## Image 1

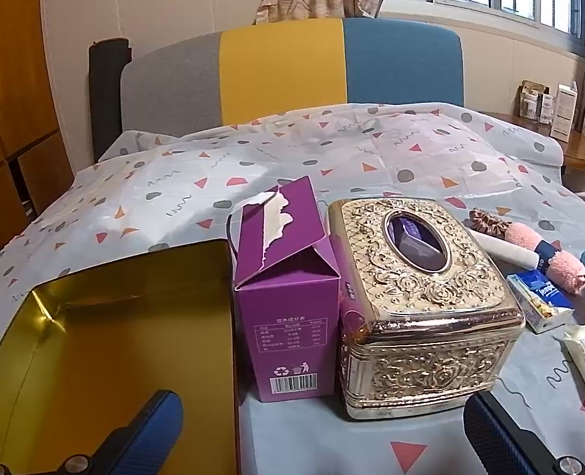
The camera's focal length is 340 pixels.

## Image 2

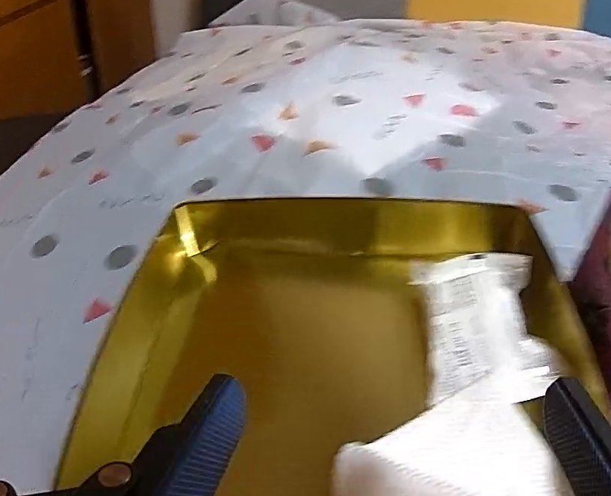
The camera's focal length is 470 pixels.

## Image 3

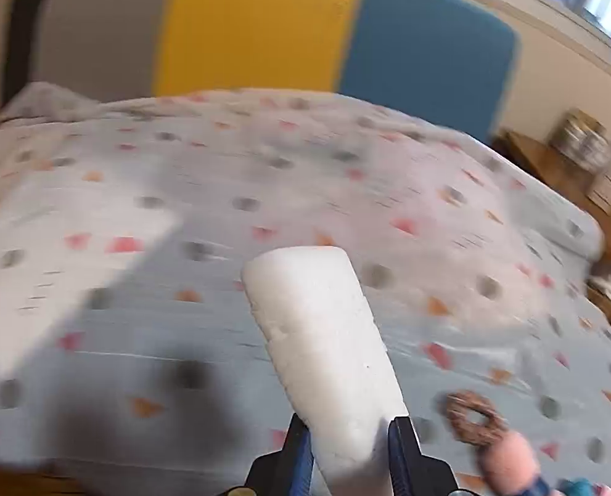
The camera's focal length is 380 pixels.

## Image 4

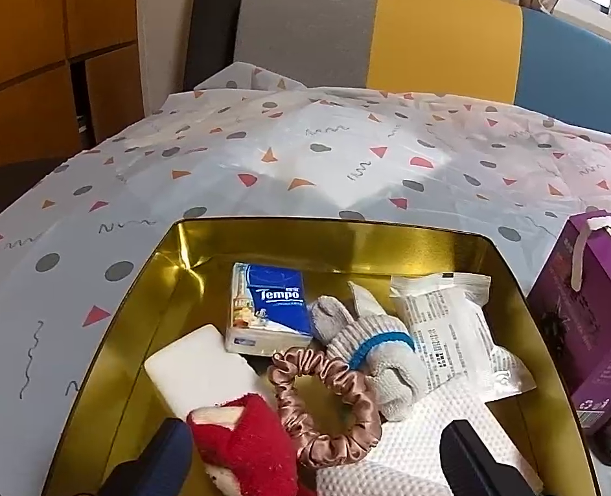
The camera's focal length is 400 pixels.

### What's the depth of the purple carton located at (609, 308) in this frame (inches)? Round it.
7 inches

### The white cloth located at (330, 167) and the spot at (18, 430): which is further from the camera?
The white cloth located at (330, 167)

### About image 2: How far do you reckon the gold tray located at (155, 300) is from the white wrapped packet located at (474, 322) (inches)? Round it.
9 inches

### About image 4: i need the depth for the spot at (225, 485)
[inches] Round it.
7 inches

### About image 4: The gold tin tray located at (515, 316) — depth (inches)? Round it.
10 inches

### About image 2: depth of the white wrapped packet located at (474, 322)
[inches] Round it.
11 inches

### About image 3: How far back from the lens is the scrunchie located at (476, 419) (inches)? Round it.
13 inches

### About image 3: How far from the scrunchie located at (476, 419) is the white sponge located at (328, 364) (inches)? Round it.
12 inches

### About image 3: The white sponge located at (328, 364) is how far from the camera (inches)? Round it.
4 inches

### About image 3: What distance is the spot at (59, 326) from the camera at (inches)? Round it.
13 inches

